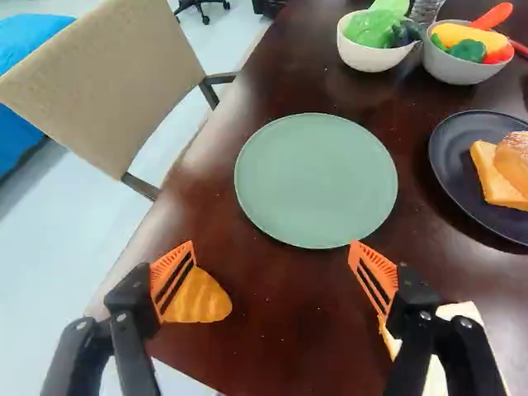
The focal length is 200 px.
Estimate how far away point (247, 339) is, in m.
0.242
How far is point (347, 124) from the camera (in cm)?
35.9
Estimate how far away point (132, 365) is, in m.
0.082
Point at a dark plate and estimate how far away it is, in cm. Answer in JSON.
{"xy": [451, 138], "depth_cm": 33.9}
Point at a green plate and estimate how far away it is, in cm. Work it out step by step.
Pixel: (316, 177)
Edges: (234, 181), (397, 181)
Apparent size = 397 − 234 = 163 px
Real size ≈ 25.5 cm
Distance from the camera = focal length × real size ÷ apparent size = 200 × 25.5 ÷ 163 = 31.3 cm
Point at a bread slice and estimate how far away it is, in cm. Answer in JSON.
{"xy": [496, 183], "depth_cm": 28.3}
